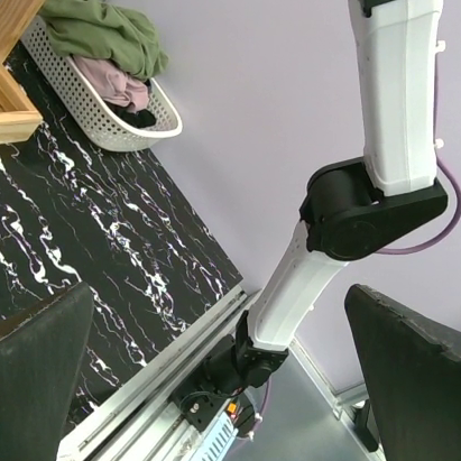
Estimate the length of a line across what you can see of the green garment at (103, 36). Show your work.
Physical span: about 9.3 cm
Opposite edges: (97, 58), (113, 5)
Span in pixels = sqrt((113 - 97)^2 + (58 - 5)^2) = 55 px
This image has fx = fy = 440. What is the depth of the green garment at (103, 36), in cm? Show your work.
Distance from the camera = focal length * physical span / span in pixels = 440 * 9.3 / 55 = 74.4 cm
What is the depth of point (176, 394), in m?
0.622
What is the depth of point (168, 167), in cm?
98.2
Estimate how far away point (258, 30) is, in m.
0.847
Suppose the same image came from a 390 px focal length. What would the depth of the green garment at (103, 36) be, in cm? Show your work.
Distance from the camera = focal length * physical span / span in pixels = 390 * 9.3 / 55 = 65.9 cm
